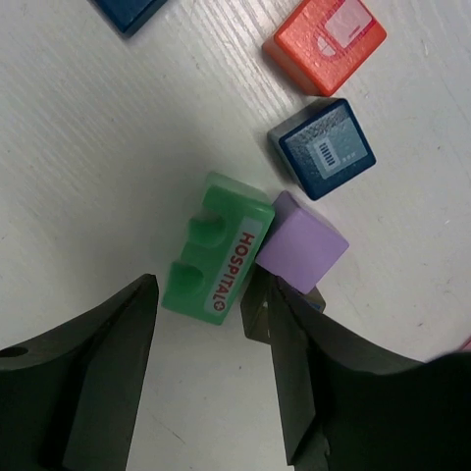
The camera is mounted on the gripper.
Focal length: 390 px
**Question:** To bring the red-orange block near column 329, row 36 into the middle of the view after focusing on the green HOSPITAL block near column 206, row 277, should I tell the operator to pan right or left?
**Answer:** right

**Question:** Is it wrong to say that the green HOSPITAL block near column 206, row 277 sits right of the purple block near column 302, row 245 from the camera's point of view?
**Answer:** yes

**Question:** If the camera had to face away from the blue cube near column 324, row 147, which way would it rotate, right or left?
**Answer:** left

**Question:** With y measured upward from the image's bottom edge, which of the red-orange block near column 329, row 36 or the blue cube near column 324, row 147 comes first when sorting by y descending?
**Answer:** the red-orange block

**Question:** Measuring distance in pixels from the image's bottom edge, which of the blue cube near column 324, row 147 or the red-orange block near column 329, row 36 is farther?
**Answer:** the red-orange block

